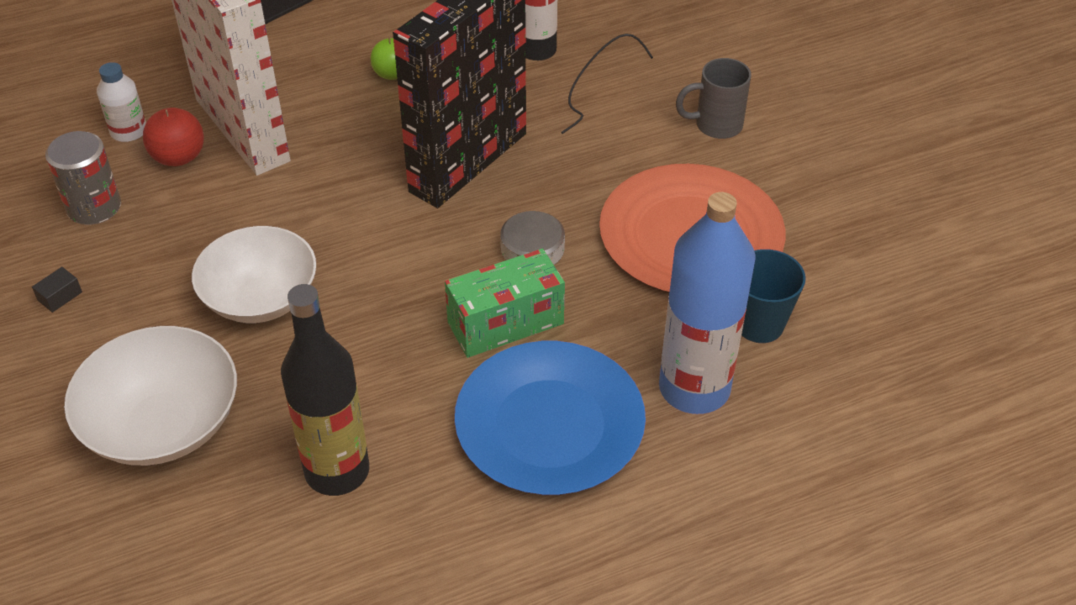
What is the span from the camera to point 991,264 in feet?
5.705

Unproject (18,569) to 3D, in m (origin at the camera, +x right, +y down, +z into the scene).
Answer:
(-0.567, 0.291, 1.432)

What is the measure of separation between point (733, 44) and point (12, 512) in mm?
1241

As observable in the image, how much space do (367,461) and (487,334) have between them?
0.224 meters

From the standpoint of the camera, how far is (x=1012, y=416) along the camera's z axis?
61.93 inches

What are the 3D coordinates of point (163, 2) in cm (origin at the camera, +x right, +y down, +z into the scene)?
(-60.5, -48.4, 211.8)

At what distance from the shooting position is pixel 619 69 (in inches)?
79.07

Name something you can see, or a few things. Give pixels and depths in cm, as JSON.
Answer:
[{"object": "bowl", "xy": [252, 272], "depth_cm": 171.8}, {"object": "can", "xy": [83, 177], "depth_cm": 171.7}]

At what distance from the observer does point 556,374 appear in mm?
1605

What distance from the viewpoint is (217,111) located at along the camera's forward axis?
6.162 ft

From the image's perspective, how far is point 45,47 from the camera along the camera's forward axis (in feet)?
6.695

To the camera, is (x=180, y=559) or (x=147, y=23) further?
(x=147, y=23)

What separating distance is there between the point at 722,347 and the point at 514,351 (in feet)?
0.886

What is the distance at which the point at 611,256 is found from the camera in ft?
5.652

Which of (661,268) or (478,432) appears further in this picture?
(661,268)

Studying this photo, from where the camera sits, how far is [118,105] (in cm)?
184.6

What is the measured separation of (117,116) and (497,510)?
83.3 cm

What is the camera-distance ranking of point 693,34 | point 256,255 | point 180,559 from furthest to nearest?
point 693,34
point 256,255
point 180,559
